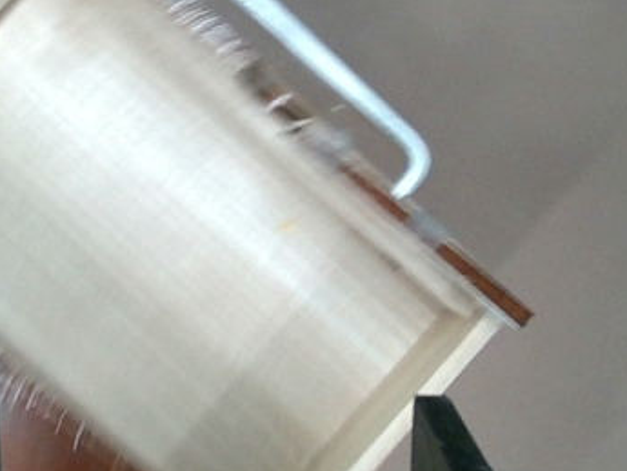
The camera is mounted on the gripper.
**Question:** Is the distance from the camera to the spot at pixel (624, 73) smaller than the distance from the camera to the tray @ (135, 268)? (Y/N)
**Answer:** N

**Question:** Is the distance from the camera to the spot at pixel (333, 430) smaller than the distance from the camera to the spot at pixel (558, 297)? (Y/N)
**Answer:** Y

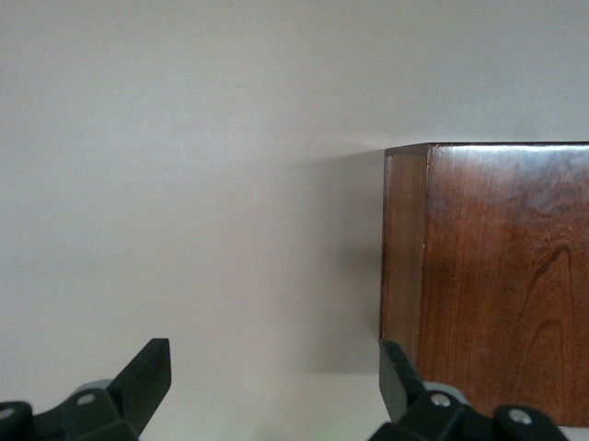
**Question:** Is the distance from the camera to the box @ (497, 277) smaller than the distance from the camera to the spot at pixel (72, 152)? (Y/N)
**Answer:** Y

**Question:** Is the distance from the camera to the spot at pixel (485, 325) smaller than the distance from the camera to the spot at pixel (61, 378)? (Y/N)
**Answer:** Y

